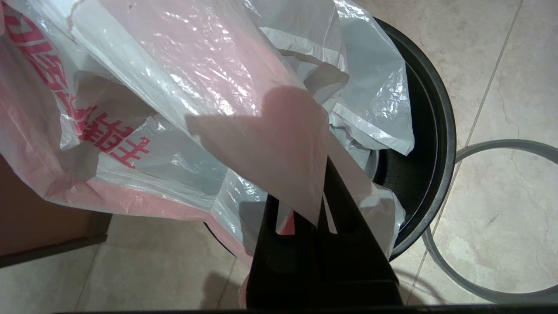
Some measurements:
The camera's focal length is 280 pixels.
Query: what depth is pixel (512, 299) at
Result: roughly 0.445m
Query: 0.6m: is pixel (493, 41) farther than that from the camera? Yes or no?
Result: no
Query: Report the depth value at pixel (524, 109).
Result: roughly 0.435m
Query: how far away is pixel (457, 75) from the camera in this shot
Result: roughly 0.464m
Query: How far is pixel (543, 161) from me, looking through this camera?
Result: roughly 0.453m
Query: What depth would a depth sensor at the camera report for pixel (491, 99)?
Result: roughly 0.448m
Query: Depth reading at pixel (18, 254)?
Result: roughly 0.465m
